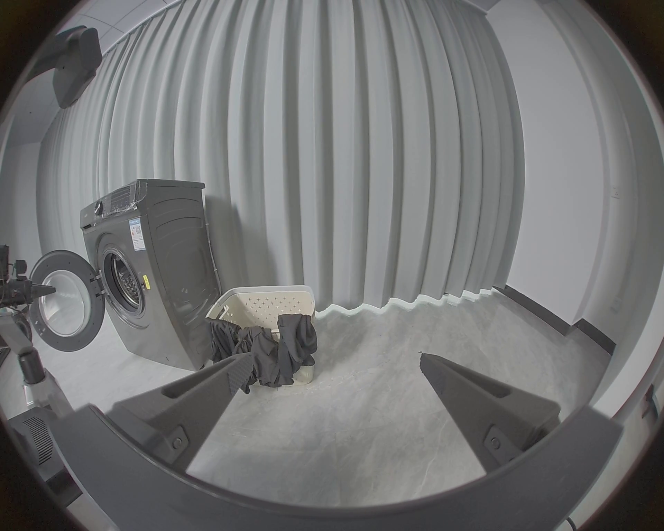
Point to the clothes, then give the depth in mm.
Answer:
(267, 349), 513 mm

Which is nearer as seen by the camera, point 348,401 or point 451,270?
point 348,401

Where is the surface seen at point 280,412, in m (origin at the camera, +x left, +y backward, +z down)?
(0.193, -0.534, 0.549)

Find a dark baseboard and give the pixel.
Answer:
[553,315]

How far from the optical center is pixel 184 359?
60.5 centimetres

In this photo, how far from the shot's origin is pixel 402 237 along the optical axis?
1.086 meters

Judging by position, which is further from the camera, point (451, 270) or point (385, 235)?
point (451, 270)

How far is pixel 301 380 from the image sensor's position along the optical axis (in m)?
0.638

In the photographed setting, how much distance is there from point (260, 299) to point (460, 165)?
133.8cm

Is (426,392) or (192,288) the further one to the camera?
(192,288)

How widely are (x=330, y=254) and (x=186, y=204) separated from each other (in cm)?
80.2

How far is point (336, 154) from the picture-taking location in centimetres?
89.5

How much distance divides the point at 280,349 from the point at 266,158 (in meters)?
0.967

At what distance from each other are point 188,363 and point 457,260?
5.570 ft

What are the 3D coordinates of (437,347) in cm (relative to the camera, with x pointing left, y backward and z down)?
(-55.1, -81.1, 43.6)

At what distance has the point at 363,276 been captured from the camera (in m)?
1.134

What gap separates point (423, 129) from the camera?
0.811 m

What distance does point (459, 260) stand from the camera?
1.118 metres

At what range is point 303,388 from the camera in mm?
643
